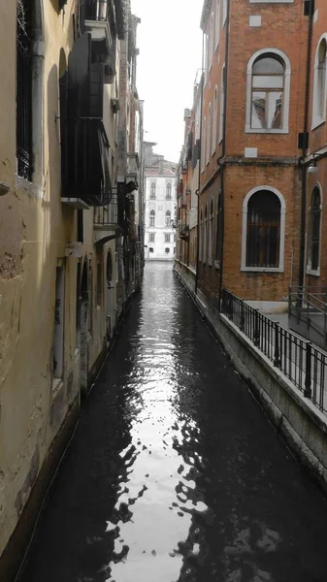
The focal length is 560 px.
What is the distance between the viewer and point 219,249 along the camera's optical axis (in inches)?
723

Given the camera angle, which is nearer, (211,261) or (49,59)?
(49,59)

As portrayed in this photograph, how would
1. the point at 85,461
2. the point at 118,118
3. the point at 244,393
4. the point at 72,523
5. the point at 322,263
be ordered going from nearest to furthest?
1. the point at 72,523
2. the point at 85,461
3. the point at 244,393
4. the point at 322,263
5. the point at 118,118

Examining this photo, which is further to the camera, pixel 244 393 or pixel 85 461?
pixel 244 393

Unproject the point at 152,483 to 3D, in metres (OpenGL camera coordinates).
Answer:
(-0.14, -2.48, -7.17)

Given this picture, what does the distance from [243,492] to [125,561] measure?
6.77 feet

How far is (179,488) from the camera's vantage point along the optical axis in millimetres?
7051

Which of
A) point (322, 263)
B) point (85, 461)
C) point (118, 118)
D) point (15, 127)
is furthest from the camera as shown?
point (118, 118)

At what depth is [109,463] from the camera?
7.77 meters

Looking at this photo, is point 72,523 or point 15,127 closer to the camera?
point 15,127

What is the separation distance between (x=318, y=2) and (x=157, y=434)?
12882 mm

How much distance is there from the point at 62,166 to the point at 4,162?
3.26 metres

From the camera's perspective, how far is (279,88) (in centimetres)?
1662

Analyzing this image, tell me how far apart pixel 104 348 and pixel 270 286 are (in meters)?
5.85

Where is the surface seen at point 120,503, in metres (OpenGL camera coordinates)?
(-0.50, -2.52, -6.59)

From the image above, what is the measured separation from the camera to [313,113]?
51.2 ft

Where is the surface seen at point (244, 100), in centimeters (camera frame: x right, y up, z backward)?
(241, 570, -1667)

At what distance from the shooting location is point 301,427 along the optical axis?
297 inches

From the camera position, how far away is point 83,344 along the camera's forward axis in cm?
1023

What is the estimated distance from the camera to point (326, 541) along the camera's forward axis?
18.8ft

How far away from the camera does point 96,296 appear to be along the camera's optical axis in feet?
43.2

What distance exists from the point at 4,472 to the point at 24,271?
1.82 metres

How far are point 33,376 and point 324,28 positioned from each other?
13293mm
